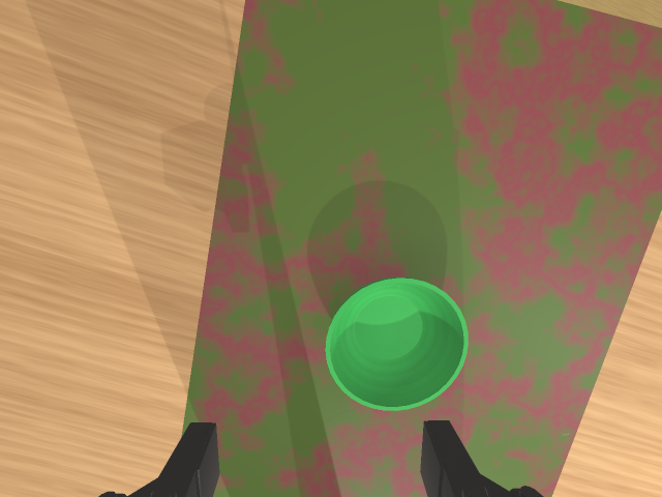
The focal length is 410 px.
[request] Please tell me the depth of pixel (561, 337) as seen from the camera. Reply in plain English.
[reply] The camera is separated from pixel (561, 337) by 31 cm.
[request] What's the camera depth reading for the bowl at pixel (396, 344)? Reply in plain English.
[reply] The distance between the camera and the bowl at pixel (396, 344) comes out to 30 cm.
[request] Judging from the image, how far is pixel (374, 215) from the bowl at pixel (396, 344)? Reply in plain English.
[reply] Measured in 3D, the distance from pixel (374, 215) to the bowl at pixel (396, 344) is 10 cm.
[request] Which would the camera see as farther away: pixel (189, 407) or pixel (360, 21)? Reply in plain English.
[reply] Comparing pixel (189, 407) with pixel (360, 21), the object at greater depth is pixel (189, 407).
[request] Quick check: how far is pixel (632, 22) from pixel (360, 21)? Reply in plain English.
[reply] The estimated distance from pixel (360, 21) to pixel (632, 22) is 18 cm.
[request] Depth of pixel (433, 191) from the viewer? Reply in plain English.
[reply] From where the picture was taken, pixel (433, 191) is about 28 cm away.
